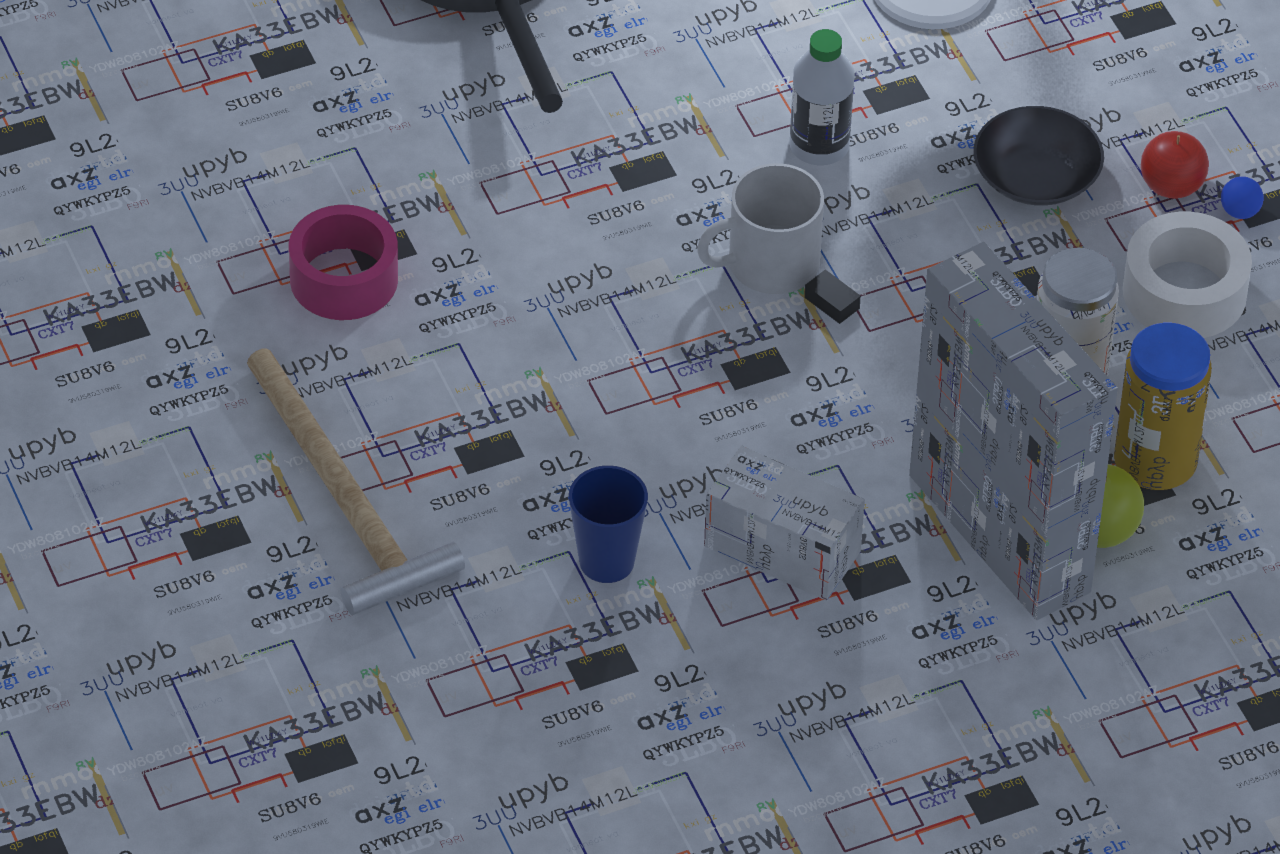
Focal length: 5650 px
Work out how far the hammer located at (x=352, y=501) is from the camera's viewpoint. I need it in m. No need to be exact. Number only. 5.0
Give me the range from the camera to the point at (x=649, y=448). I need it in m. No need to be exact. Number only. 5.1
Say whether the ball located at (x=1242, y=197) is located less than 2.5 m from the camera that shot this. No
